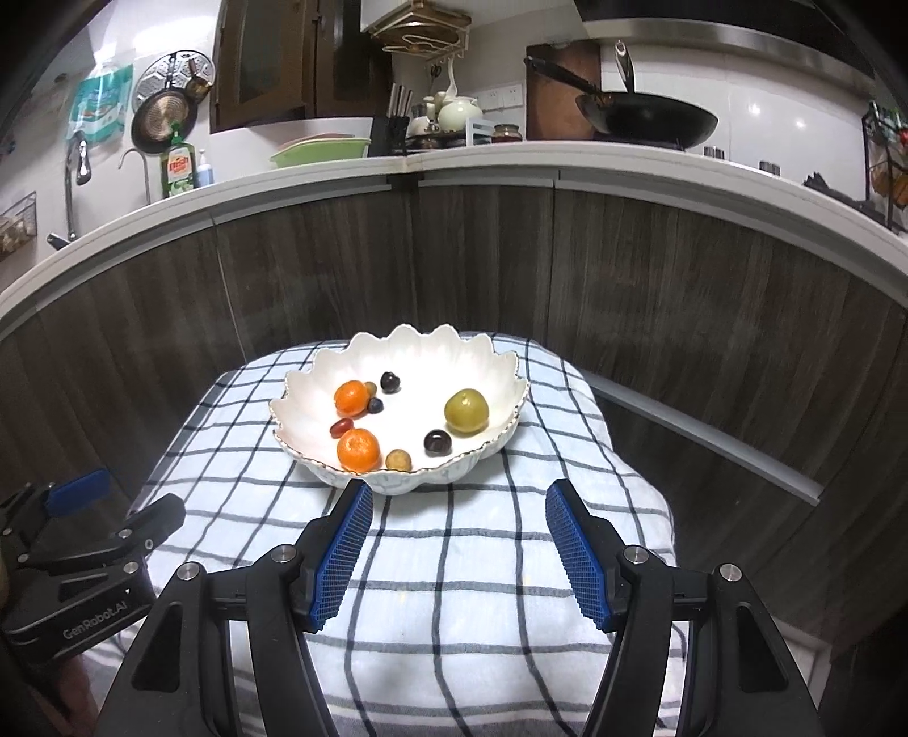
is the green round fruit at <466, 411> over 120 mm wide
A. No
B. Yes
A. No
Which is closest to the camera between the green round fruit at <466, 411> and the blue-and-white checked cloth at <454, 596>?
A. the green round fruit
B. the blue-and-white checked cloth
B. the blue-and-white checked cloth
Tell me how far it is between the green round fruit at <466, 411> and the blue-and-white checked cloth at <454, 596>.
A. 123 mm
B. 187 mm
B. 187 mm
